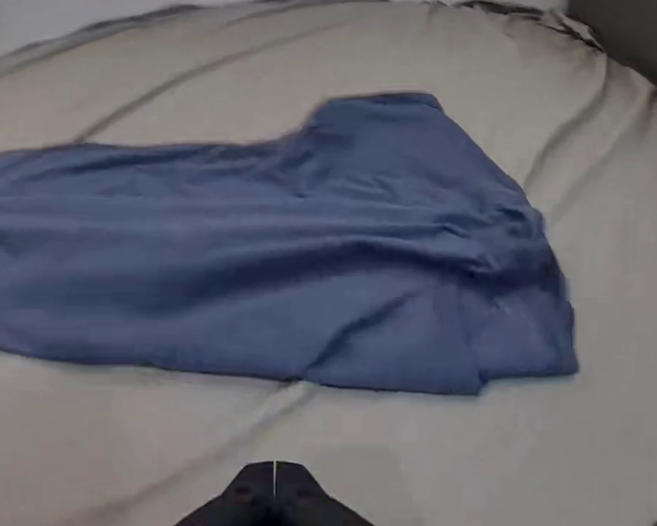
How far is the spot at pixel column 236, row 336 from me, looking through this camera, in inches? 10.0
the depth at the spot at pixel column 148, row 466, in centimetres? 19.7
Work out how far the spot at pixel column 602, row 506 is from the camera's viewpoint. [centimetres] 18.3
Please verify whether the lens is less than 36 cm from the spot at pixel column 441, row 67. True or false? False.
